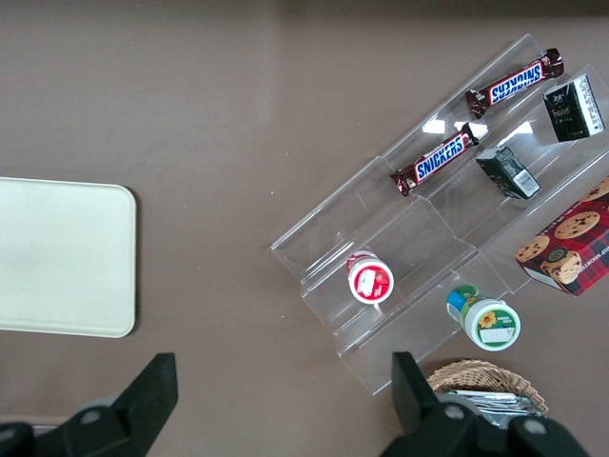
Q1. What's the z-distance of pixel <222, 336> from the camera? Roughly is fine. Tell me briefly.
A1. The depth of pixel <222, 336> is 640 mm.

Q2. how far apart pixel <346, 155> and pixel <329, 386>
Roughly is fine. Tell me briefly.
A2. The estimated distance from pixel <329, 386> to pixel <346, 155> is 386 mm.

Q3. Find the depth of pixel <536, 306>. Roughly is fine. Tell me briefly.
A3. Measured from the camera, pixel <536, 306> is 607 mm away.

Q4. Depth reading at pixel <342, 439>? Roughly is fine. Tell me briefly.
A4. Measured from the camera, pixel <342, 439> is 653 mm away.

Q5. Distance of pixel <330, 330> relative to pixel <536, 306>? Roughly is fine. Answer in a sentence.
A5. In the real scene, pixel <536, 306> and pixel <330, 330> are separated by 330 mm, point to point.

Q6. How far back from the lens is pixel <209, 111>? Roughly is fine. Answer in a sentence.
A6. The distance between the camera and pixel <209, 111> comes out to 594 mm.

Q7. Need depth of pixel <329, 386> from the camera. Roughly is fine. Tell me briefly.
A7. Pixel <329, 386> is at a depth of 641 mm.

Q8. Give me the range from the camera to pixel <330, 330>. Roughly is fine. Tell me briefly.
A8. Looking through the camera, pixel <330, 330> is about 625 mm away.

